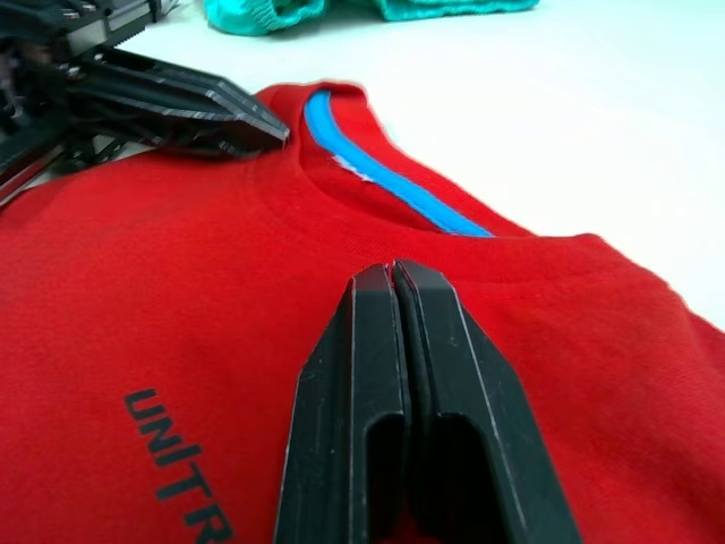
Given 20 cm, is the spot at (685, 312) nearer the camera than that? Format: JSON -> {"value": true}
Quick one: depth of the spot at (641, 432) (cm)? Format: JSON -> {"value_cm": 7.8}
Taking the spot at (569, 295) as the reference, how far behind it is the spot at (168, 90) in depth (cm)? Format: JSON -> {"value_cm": 6.6}
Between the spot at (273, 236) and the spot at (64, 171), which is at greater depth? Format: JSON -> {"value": "spot at (64, 171)"}
